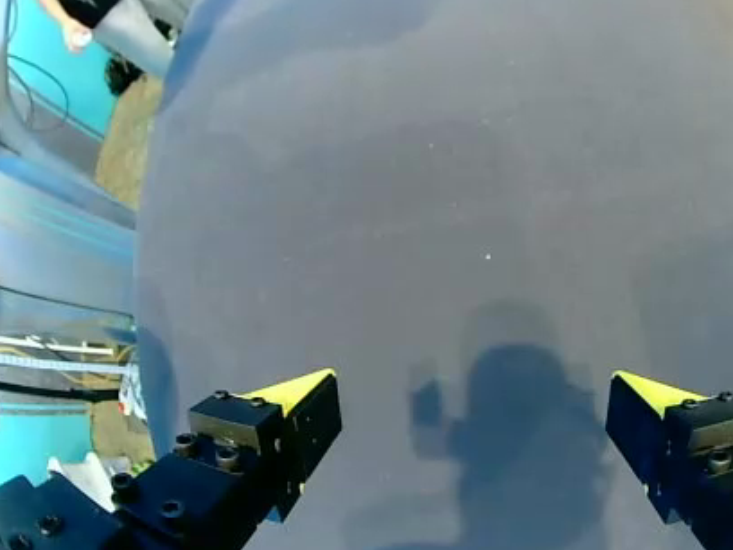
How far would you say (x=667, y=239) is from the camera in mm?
211

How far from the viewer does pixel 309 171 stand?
1.074 ft

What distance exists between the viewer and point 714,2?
0.200m

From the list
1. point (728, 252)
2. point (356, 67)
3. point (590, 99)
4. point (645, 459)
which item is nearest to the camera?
point (645, 459)

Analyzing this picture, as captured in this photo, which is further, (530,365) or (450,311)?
(450,311)

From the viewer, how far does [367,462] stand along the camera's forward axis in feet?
0.888

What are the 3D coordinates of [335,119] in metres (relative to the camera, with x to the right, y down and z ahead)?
(-0.035, -0.140, 0.329)

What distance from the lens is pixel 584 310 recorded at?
230mm

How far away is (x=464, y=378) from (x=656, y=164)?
0.224 metres

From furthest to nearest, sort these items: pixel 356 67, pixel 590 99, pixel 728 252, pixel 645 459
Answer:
pixel 356 67, pixel 590 99, pixel 728 252, pixel 645 459

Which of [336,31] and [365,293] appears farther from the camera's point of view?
[336,31]

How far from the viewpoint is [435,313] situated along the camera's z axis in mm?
268

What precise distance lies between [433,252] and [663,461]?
230mm

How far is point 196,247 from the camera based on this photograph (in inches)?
14.37

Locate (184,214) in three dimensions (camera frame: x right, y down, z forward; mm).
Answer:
(-206, -59, 381)

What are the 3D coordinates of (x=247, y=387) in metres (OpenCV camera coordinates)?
(-0.111, 0.099, 0.319)

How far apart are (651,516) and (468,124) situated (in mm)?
353

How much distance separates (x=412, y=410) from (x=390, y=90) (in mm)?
269

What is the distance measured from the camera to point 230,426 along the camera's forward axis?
0.080 m

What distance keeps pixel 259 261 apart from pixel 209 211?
0.093 m

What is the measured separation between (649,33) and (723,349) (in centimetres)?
30.6

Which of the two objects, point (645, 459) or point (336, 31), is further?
point (336, 31)

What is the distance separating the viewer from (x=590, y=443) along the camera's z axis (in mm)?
214
